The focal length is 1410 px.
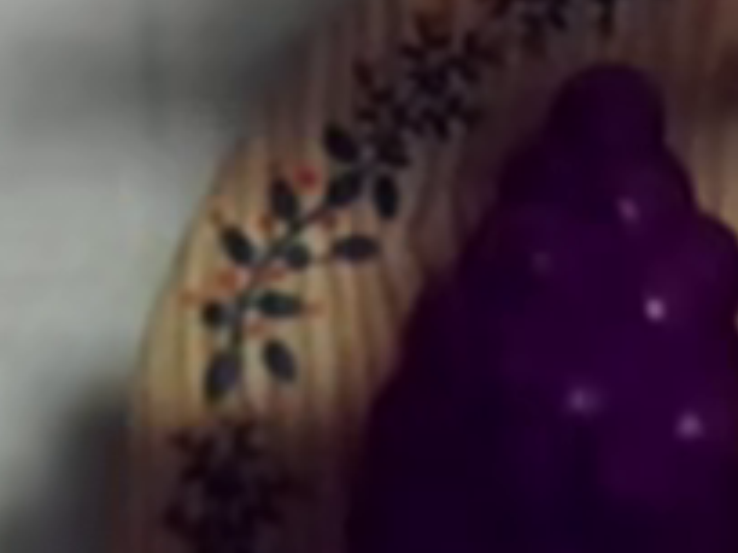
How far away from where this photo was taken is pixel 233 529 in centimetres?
23.0

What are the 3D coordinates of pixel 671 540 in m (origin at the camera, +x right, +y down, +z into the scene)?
(0.042, 0.037, 0.190)

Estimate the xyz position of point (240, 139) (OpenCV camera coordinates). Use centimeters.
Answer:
(-2.2, -2.3, 23.7)

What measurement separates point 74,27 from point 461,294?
0.09m

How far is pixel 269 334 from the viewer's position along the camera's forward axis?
234 millimetres

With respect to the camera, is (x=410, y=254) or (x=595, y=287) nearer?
(x=595, y=287)

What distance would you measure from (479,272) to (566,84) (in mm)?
36

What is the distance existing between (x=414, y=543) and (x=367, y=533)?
0.01 m

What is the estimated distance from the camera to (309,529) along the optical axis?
230 mm

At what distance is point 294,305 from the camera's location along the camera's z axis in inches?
9.24

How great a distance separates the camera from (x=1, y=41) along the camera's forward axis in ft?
0.81

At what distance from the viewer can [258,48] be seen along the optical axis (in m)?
0.24

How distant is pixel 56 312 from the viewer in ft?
0.79

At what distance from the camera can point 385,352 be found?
23.5 cm

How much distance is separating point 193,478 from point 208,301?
0.097 feet

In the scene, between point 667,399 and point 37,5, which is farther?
point 37,5

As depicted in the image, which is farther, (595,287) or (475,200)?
(475,200)

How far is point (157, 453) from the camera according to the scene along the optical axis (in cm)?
23.1

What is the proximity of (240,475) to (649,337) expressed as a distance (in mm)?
74

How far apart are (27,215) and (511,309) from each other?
0.309 ft

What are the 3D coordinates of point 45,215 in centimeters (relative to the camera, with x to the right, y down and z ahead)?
(-5.7, -1.1, 24.4)
